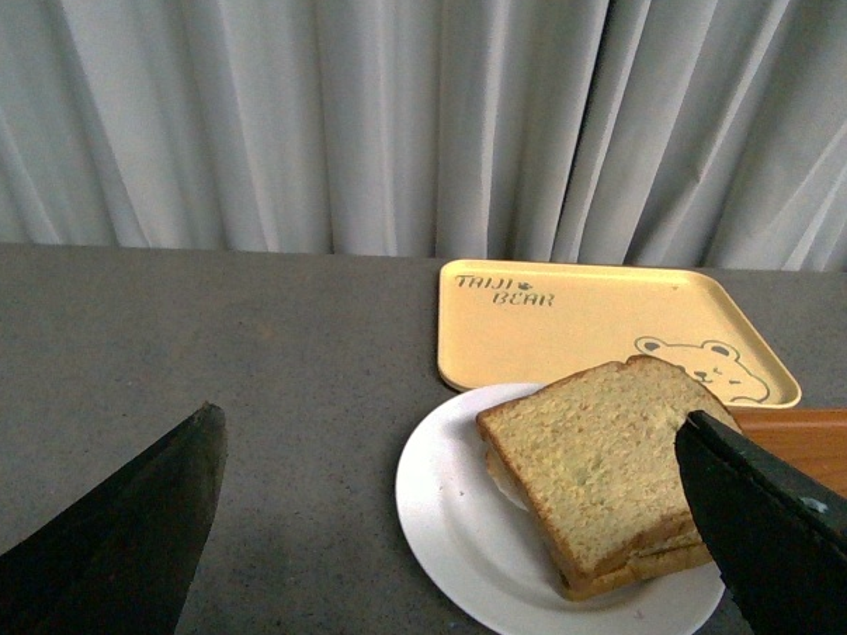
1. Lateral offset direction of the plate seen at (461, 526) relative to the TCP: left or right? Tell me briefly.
Right, no doubt.
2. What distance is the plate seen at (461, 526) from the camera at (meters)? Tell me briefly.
Around 0.357 m.
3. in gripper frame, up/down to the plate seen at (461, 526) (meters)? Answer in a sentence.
The plate seen at (461, 526) is 0.230 m down.
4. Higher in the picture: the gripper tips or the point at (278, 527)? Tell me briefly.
The gripper tips are higher in the picture.
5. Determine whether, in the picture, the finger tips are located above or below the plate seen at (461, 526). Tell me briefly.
The finger tips appear above the plate seen at (461, 526) in the picture.
